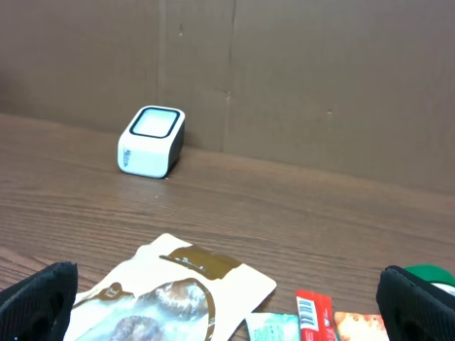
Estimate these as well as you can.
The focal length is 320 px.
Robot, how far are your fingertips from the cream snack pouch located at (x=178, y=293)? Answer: approx. 211 millimeters
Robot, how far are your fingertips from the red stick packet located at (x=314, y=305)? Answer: approx. 216 millimeters
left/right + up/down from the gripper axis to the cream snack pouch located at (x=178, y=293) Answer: left by 46 millimeters; down by 153 millimeters
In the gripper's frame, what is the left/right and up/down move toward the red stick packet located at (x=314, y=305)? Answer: right by 75 millimeters; down by 157 millimeters
